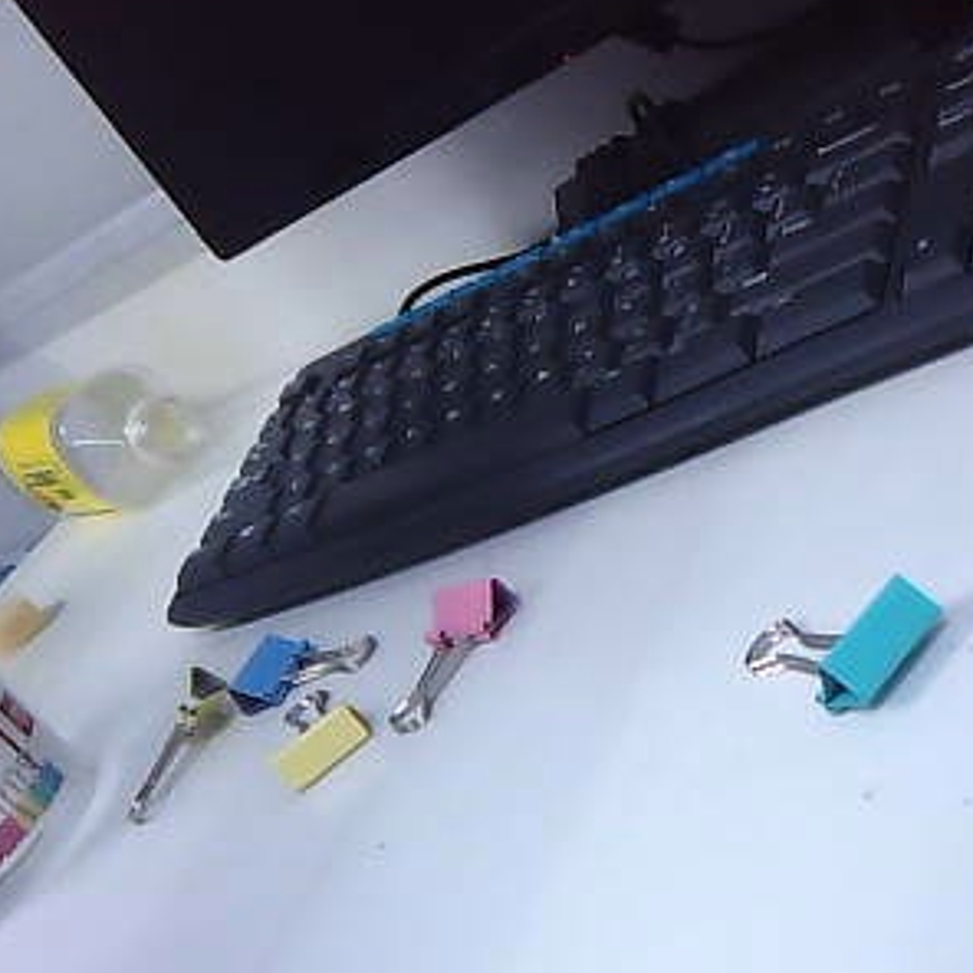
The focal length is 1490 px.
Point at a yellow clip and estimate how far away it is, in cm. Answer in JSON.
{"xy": [336, 734], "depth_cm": 40.4}
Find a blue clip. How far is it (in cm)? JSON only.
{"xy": [862, 659], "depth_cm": 28.3}
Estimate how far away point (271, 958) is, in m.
0.345
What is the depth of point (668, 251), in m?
0.470
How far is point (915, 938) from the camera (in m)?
0.238
